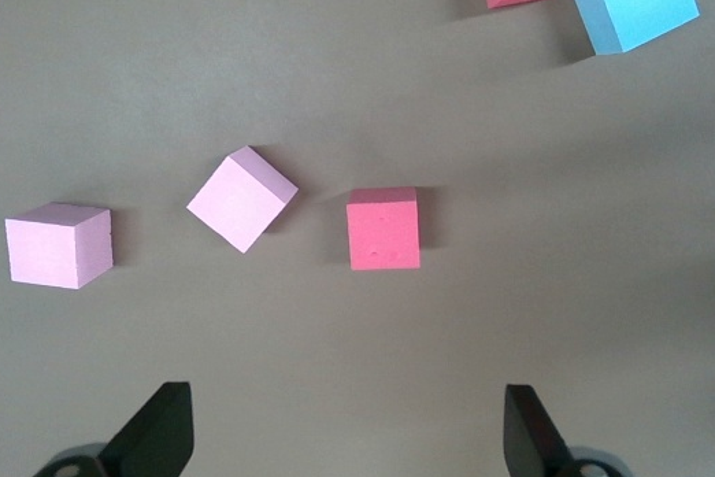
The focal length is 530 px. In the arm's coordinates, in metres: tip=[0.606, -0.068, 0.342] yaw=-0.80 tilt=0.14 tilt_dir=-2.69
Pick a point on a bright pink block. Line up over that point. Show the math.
Bright pink block: pixel (381, 214)
Going straight down, the gripper lands at: (383, 210)
Offset right in the picture ≈ -0.002 m
Offset up in the picture ≈ -0.004 m
Picture right, in the arm's axes = (cos(yaw), sin(yaw)) = (cos(-0.80), sin(-0.80)) = (0.697, -0.717)
Picture up, in the arm's axes = (-sin(yaw), cos(yaw)) = (0.717, 0.697)
Move = offset right × picture right + offset up × picture up = -0.002 × (0.697, -0.717) + (-0.004) × (0.717, 0.697) = (-0.004, -0.001) m
Target = tip + move = (0.606, -0.068) + (-0.004, -0.001) = (0.602, -0.069) m
Distance to move = √((-0.004)² + (-0.001)²) = 0.004 m
Already lined up (within 0.02 m)? 0.004 < 0.02, so yes
